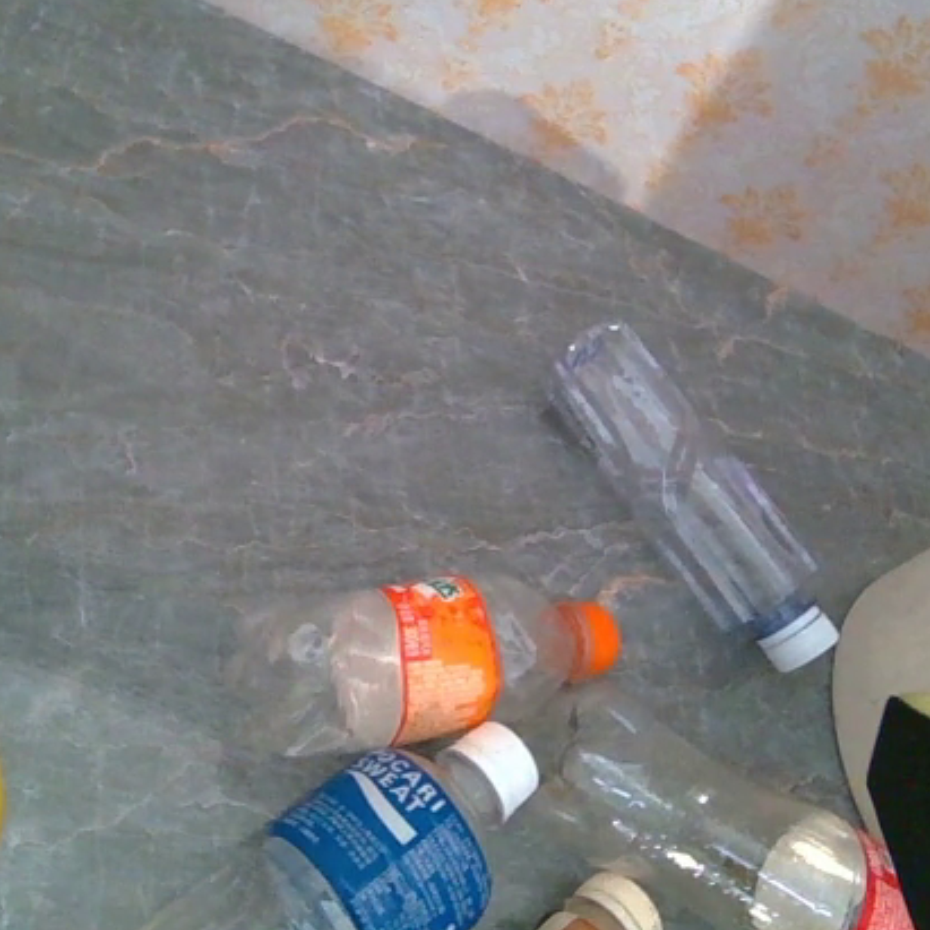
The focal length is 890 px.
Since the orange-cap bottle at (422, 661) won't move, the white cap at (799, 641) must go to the left in the image to meet it.
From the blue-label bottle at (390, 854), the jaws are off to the right as seen in the photo.
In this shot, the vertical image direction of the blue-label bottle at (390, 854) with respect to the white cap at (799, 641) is down.
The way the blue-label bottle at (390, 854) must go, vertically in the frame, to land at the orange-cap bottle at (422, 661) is up.
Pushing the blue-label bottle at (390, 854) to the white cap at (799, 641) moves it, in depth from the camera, farther
